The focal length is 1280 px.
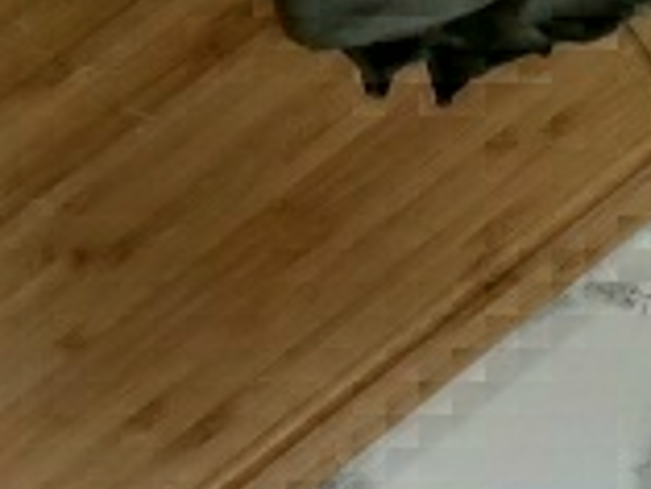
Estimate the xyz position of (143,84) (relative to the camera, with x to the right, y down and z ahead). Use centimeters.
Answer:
(-6.3, -5.5, 44.2)

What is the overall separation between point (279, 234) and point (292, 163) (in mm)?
25

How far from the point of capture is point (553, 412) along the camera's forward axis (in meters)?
0.43

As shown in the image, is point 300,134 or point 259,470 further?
point 300,134

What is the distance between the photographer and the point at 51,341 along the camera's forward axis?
414 millimetres

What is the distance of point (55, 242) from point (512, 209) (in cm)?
15.3

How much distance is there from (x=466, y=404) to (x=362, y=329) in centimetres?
4.2

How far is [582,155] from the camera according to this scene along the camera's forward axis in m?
0.44

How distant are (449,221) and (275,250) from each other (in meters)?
0.06

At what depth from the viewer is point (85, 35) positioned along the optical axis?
446 millimetres

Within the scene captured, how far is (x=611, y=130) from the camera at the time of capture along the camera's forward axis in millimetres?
446

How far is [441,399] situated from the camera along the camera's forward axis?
42.6 cm

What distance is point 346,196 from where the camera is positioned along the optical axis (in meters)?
0.43

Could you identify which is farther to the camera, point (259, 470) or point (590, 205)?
point (590, 205)

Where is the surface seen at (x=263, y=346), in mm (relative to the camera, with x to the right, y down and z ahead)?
(-20, 33, 419)

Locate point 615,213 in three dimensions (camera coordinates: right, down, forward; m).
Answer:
(0.096, -0.010, 0.440)

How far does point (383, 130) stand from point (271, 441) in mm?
113

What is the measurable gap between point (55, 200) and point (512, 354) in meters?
0.16

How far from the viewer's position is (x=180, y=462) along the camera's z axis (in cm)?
40.7

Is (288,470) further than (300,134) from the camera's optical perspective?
No

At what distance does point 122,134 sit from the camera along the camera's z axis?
17.17 inches
